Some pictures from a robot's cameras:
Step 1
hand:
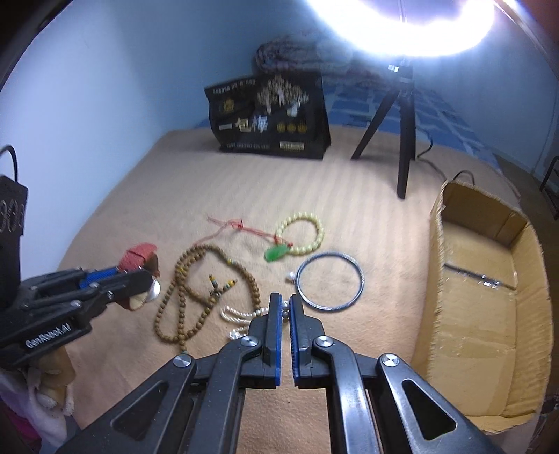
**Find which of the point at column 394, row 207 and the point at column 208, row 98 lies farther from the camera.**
the point at column 208, row 98

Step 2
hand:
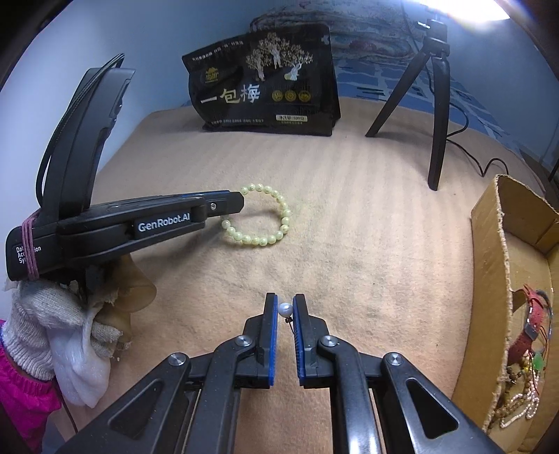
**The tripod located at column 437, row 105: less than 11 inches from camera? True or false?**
true

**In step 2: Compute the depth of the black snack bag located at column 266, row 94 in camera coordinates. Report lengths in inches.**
10.1 inches

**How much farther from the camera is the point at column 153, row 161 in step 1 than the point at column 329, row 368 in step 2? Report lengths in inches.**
16.4 inches

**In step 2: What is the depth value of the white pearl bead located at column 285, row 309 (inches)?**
4.6 inches

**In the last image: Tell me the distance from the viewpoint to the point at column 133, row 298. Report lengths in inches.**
4.0 inches

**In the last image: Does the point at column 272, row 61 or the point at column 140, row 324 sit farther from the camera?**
the point at column 272, row 61

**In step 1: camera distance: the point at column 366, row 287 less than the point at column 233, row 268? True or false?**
true

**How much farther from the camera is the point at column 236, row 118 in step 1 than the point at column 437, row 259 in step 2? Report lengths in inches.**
8.6 inches

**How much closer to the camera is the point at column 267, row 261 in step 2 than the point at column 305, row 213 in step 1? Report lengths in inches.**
4.0 inches

